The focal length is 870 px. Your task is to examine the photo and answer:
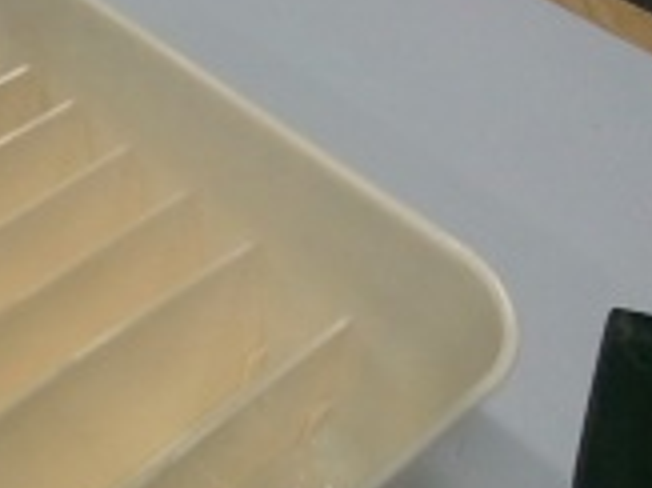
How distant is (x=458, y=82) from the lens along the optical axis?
385mm

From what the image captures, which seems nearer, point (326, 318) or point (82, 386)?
point (82, 386)

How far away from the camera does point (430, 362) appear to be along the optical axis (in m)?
0.203

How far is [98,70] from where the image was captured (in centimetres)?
24.0

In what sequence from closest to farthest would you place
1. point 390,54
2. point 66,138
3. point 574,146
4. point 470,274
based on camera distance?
1. point 470,274
2. point 66,138
3. point 574,146
4. point 390,54

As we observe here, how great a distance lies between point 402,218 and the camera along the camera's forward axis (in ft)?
0.646

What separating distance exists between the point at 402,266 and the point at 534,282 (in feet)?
0.416

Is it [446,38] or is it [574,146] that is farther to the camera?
[446,38]

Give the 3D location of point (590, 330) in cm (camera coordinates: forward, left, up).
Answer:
(30.5, -8.4, -2.9)

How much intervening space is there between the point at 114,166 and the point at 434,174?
14.7cm

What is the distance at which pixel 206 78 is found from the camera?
21.8 centimetres

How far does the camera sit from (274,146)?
0.691ft

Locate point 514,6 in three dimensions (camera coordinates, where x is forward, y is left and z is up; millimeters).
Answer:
(429, -82, 107)

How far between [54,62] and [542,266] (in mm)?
179

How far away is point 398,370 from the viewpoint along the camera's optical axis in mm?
211

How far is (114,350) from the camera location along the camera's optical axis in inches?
7.83

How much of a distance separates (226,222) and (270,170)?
0.075ft

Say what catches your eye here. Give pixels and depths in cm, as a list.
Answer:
- tray (426, 306): 20.0 cm
